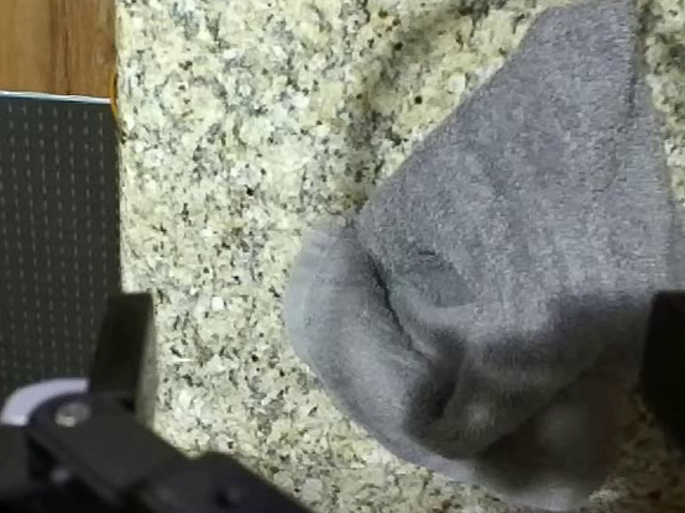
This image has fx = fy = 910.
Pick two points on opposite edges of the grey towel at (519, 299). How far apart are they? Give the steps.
Actual size ≈ 18.8 cm
Endpoints: (375, 436), (666, 160)
Size in the image = √((666 − 375)² + (436 − 160)²) = 401 px
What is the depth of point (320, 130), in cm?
53.9
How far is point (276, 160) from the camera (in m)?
0.551
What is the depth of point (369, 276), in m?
0.489
